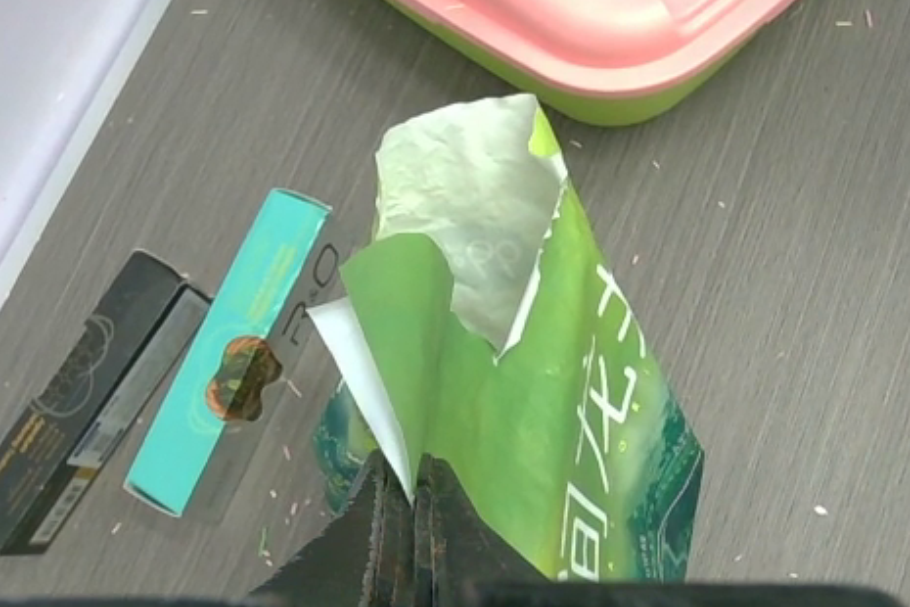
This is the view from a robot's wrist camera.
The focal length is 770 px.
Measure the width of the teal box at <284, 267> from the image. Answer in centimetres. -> About 5.2 centimetres.
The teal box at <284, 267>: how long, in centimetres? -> About 18.7 centimetres.
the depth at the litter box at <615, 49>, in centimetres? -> About 36.4 centimetres.
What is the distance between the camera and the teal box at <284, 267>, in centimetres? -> About 42.5 centimetres.
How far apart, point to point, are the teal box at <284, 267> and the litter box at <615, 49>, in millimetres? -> About 203 millimetres.
